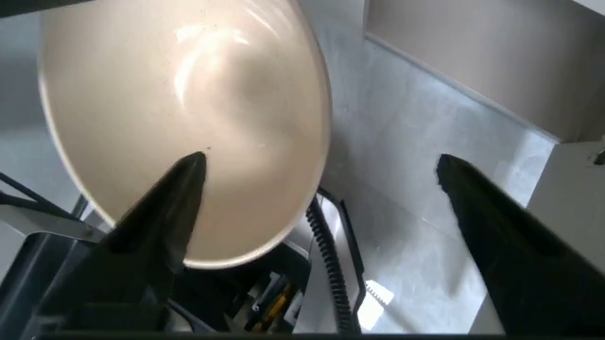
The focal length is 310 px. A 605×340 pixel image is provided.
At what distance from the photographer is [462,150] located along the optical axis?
2.196 feet

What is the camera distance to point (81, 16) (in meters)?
0.16

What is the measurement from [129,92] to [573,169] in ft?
1.97

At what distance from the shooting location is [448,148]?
675 mm

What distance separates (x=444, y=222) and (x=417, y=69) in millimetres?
342

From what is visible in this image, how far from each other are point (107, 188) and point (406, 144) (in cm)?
61.6

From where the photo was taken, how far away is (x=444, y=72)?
1.863ft

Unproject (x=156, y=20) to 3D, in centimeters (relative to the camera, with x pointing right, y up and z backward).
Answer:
(-8.4, 8.7, -18.1)

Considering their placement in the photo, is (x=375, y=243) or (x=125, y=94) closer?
(x=125, y=94)

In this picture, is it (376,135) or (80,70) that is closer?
(80,70)

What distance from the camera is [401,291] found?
70.7cm

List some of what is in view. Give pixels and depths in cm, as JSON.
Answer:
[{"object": "bowl", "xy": [189, 113], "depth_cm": 22.0}]

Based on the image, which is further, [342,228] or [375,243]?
[375,243]

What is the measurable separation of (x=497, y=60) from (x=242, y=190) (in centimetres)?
55.6

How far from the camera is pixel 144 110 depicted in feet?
0.68

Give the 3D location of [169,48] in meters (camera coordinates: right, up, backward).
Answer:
(-0.083, 0.076, -0.196)

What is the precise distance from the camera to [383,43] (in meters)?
0.58

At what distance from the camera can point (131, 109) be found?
20.4 cm
